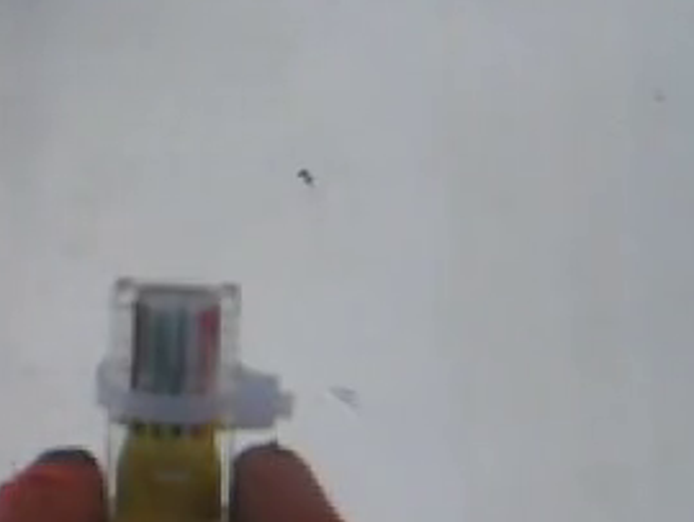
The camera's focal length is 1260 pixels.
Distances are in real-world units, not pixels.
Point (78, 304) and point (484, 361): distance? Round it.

0.08 m.

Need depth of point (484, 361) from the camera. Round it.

0.24 m.

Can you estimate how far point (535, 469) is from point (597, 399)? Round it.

0.02 m.

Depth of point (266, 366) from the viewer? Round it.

0.22 m.

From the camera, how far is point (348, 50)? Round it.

0.23 m.

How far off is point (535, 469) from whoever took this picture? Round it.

0.24 m.

